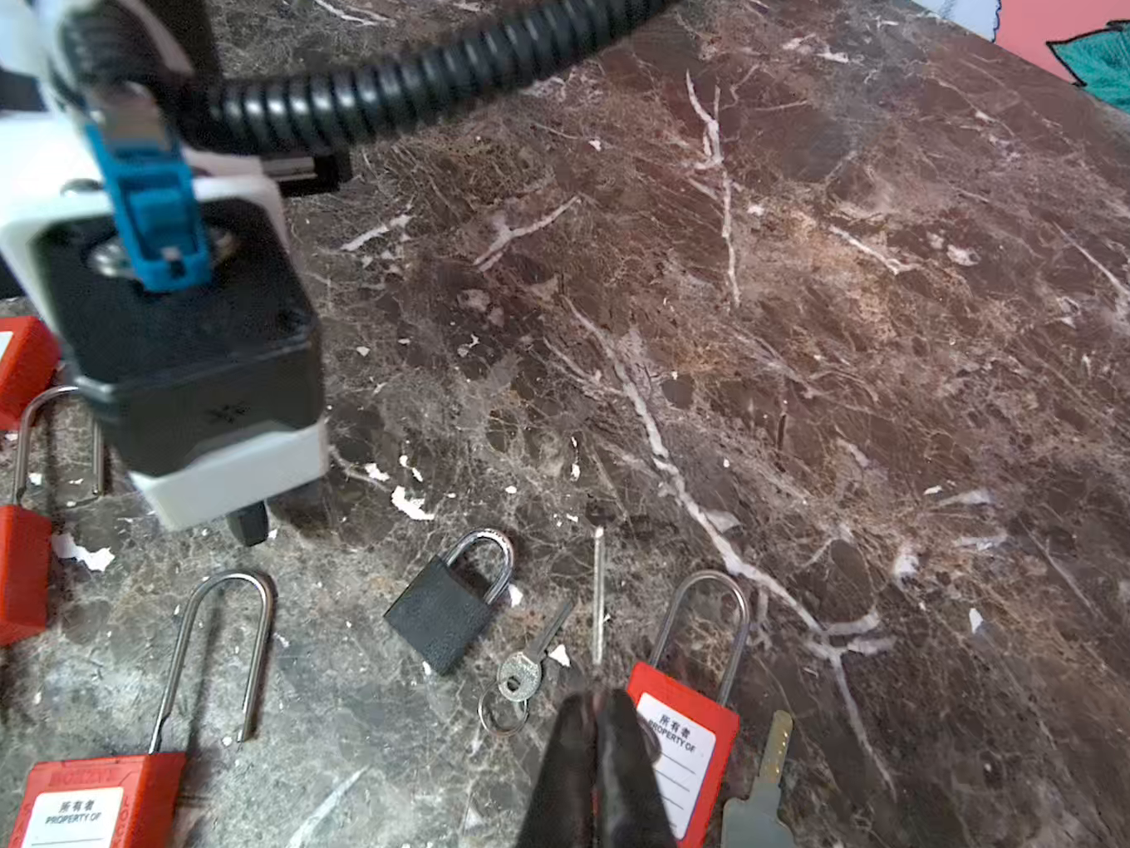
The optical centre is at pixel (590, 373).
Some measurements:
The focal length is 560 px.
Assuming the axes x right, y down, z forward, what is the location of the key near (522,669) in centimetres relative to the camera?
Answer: (-2.6, 9.6, 21.3)
